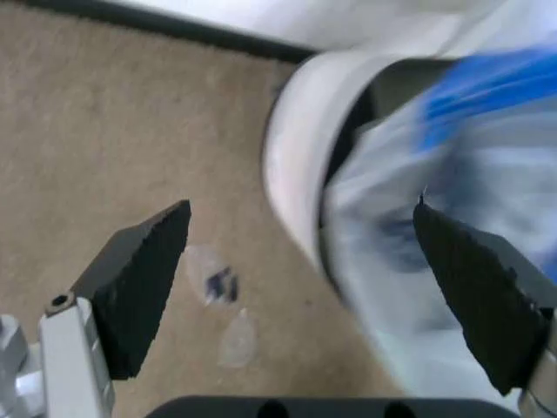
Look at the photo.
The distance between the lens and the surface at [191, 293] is 51.7 centimetres.
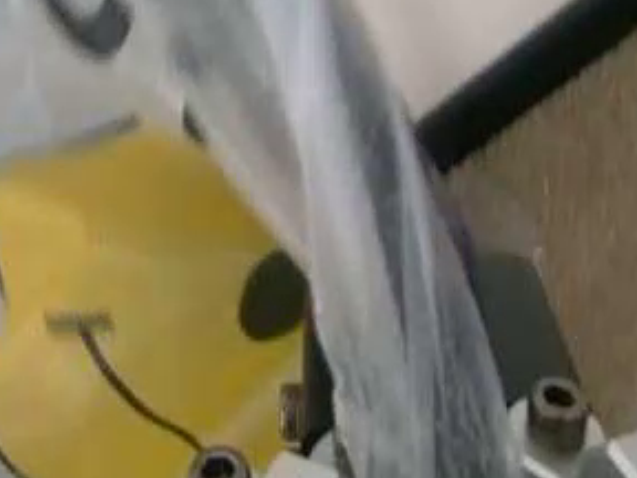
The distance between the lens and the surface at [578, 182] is 49.6 centimetres.
